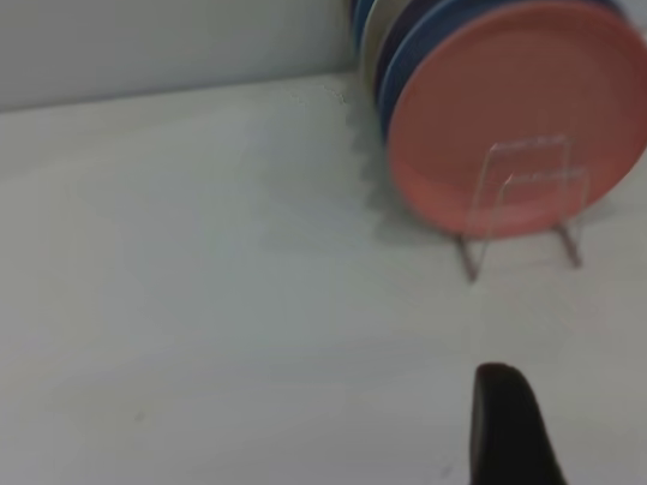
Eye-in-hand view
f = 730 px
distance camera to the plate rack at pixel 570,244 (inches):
22.9
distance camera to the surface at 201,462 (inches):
19.4
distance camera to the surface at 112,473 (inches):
19.4
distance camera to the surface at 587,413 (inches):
19.2
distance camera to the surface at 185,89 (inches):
29.9
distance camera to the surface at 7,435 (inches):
20.4
